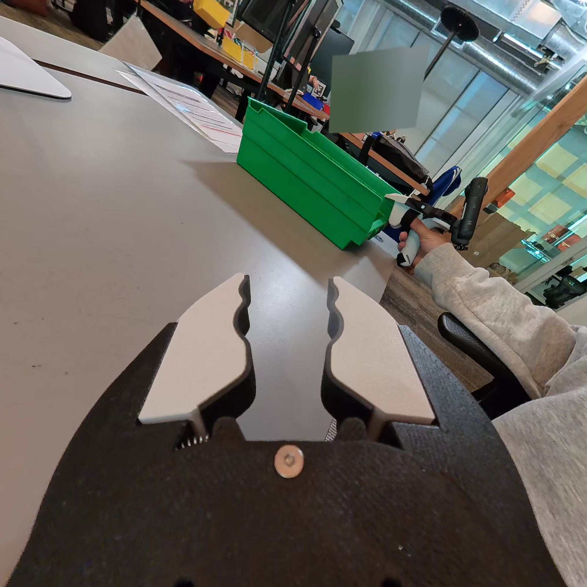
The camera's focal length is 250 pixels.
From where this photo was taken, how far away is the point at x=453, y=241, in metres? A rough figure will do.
About 0.49 metres.

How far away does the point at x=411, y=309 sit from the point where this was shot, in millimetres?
About 2212 millimetres.

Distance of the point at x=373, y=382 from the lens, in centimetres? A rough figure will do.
About 7 centimetres.

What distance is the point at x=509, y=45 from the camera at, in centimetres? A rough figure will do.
About 393 centimetres.

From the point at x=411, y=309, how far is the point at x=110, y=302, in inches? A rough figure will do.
About 93 inches.

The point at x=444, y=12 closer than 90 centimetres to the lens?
No.

